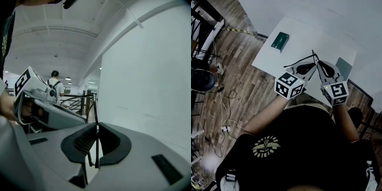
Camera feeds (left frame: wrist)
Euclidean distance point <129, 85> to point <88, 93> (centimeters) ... 200
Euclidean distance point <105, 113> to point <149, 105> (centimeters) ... 69
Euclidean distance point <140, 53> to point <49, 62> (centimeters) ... 631
